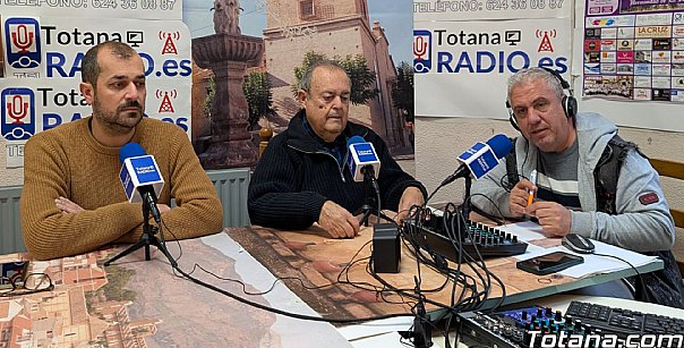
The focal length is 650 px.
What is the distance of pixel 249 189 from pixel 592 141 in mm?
1192

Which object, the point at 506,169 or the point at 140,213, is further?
the point at 506,169

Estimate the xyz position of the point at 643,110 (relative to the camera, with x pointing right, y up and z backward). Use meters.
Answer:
(1.24, 0.26, -2.64)

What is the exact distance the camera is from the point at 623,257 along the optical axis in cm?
173

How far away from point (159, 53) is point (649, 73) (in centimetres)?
211

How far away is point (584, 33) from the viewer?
9.39 ft

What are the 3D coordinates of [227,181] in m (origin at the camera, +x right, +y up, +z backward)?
(-0.56, -0.04, -3.14)

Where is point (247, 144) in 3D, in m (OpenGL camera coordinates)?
(-0.47, 0.15, -3.20)

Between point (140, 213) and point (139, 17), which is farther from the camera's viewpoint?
point (139, 17)

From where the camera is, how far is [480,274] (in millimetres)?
1585

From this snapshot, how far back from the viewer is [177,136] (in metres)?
2.33

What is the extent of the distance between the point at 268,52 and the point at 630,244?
1933mm

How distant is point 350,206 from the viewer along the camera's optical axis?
2.52 meters

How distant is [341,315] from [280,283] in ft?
0.85

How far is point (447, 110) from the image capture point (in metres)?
3.27

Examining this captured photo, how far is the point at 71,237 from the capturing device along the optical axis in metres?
1.83

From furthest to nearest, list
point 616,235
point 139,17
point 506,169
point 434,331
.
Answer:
point 139,17 → point 506,169 → point 616,235 → point 434,331

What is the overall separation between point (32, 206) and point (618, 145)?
1.86 metres

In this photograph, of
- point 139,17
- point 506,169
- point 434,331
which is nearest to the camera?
point 434,331

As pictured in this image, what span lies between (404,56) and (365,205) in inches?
56.1

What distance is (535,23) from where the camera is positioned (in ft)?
9.87

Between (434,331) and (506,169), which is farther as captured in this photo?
(506,169)

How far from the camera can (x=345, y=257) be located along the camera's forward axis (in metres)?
1.77
